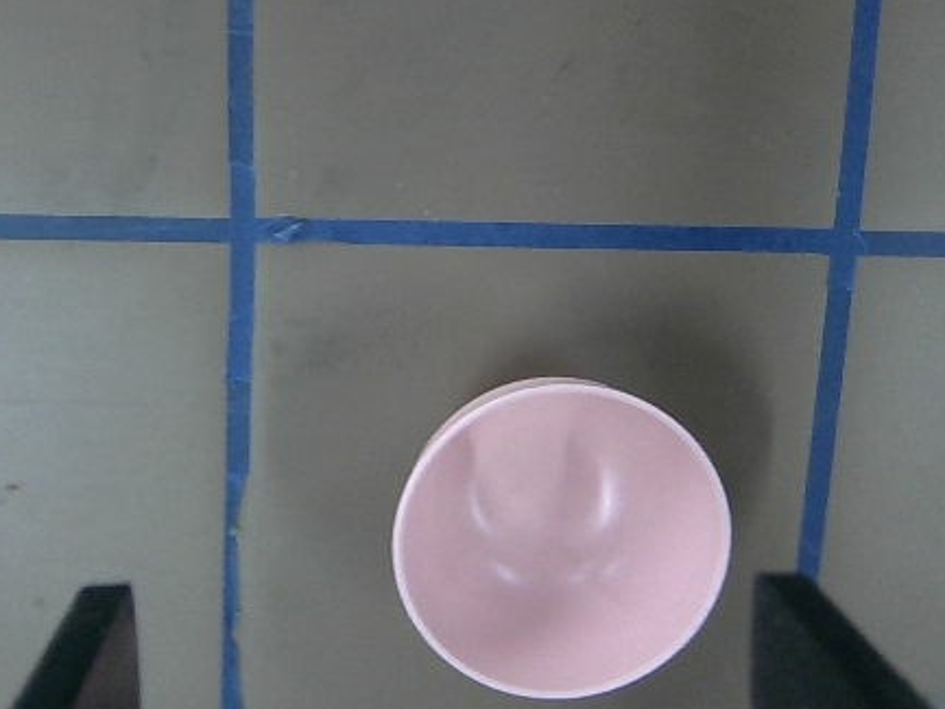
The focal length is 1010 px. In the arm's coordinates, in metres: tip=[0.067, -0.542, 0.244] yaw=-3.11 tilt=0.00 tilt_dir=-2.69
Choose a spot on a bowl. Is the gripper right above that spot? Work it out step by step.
Bowl: pixel (561, 537)
Spot straight below the gripper: (396, 325)
Error right in the picture: about 0.065 m
Error up in the picture: about -0.087 m
Picture right, in the arm's axes = (cos(yaw), sin(yaw)) = (cos(-3.11), sin(-3.11)) = (-1.000, -0.032)
Picture up, in the arm's axes = (-sin(yaw), cos(yaw)) = (0.032, -1.000)
Move = error right * picture right + error up * picture up = 0.065 * (-1.000, -0.032) + (-0.087) * (0.032, -1.000) = (-0.068, 0.085) m
Goal = tip + move = (0.067, -0.542) + (-0.068, 0.085) = (-0.001, -0.457) m
Distance to move = sqrt((-0.068)^2 + 0.085^2) = 0.109 m
Lined up (within 0.02 m)? 0.109 >= 0.02, so no
